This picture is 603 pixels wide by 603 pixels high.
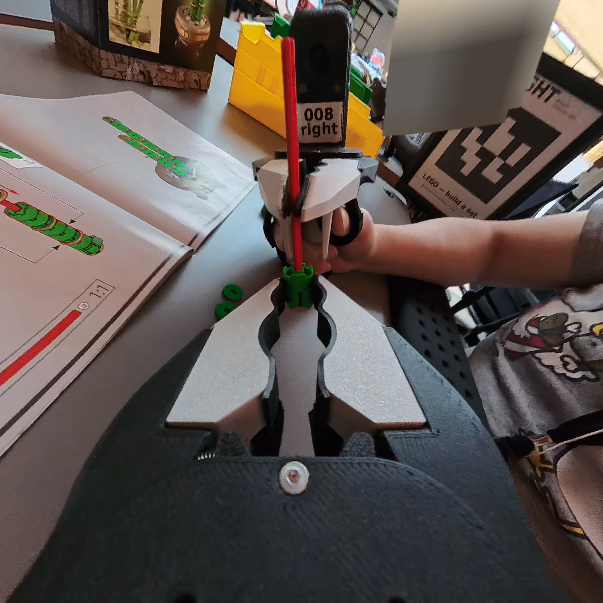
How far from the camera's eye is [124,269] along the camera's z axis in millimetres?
156

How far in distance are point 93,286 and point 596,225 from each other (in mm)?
470

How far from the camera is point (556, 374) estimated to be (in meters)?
0.257

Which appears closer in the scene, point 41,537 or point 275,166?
point 41,537

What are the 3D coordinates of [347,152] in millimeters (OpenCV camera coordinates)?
(35, -113, 192)

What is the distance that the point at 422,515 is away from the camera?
4.5cm

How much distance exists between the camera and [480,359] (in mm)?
343

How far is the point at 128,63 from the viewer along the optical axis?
0.987 ft

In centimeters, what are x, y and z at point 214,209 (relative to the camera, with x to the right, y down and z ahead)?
(-8.6, -9.1, 24.9)

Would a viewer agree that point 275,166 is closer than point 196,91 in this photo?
Yes

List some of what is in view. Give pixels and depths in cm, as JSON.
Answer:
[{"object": "thin red axle", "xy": [291, 137], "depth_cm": 10.1}, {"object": "yellow bin", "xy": [261, 84], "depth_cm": 42.0}, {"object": "open instruction booklet", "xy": [114, 195], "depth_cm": 19.3}]

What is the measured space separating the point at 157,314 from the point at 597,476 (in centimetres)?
36.2

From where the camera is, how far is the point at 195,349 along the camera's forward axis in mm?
86

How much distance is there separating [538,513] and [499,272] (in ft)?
0.842

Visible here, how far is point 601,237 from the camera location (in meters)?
0.274

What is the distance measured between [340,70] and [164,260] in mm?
189

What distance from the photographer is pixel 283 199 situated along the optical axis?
115 millimetres

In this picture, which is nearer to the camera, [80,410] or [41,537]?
[41,537]
